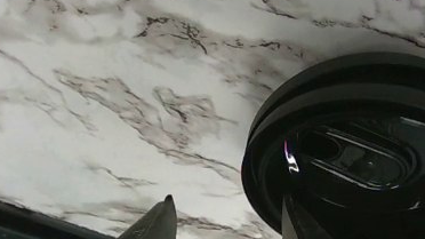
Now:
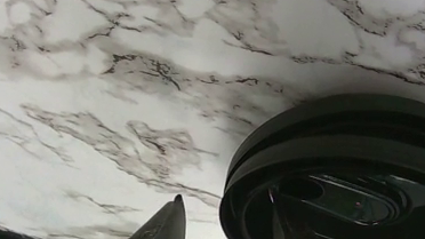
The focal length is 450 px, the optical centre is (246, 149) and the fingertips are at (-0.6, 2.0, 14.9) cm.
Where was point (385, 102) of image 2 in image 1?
[398, 58]
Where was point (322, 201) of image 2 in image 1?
[334, 161]
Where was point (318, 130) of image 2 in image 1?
[337, 84]
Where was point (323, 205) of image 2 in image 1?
[338, 166]
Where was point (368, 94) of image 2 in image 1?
[382, 53]
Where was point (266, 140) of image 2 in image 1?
[285, 96]
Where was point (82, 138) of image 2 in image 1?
[109, 105]
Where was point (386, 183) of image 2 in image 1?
[398, 141]
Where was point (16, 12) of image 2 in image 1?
out of view
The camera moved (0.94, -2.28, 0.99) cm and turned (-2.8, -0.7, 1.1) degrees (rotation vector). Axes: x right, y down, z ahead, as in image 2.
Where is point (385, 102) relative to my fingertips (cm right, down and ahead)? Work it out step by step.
Match in image 1: (398, 58)
Lens distortion: small
Without the rotation = (398, 58) rotated by (2.8, 0.7, -1.1) degrees = (404, 31)
Disparity in y = 31 - 102 = -71 px
Pixels from centre = 31 - 149 = -118 px
Depth = (focal length · move down - pixels from centre · move ahead) / disparity = (450 · (-2.28) - (-118) · 0.99) / (-71) = (-1026 - (-116.82)) / (-71) = -909.18 / (-71) = 12.8 cm
Right of the camera = (x - centre x) · depth / focal length = (385 - 246) · 12.8 / 450 = 4.0 cm
Down from the camera = (y - centre y) · depth / focal length = (102 - 149) · 12.8 / 450 = -1.3 cm
Offset = (right, down, depth) - fingertips = (4.0, -1.3, 12.8) - (-0.6, 2.0, 14.9) = (4.6, -3.3, -2.1) cm
Between the fingers? no
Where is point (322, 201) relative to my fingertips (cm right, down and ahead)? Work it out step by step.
Match in image 1: (334, 161)
Lens distortion: small
Without the rotation = (334, 161) rotated by (2.8, 0.7, -1.1) degrees = (340, 137)
Disparity in y = 137 - 201 = -64 px
Pixels from centre = 137 - 149 = -12 px
Depth = (focal length · move down - pixels from centre · move ahead) / disparity = (450 · (-2.28) - (-12) · 0.99) / (-64) = (-1026 - (-11.88)) / (-64) = -1014.12 / (-64) = 15.8 cm
Right of the camera = (x - centre x) · depth / focal length = (322 - 246) · 15.8 / 450 = 2.7 cm
Down from the camera = (y - centre y) · depth / focal length = (201 - 149) · 15.8 / 450 = 1.8 cm
Offset = (right, down, depth) - fingertips = (2.7, 1.8, 15.8) - (-0.6, 2.0, 14.9) = (3.3, -0.2, 0.9) cm
Between the fingers? maybe
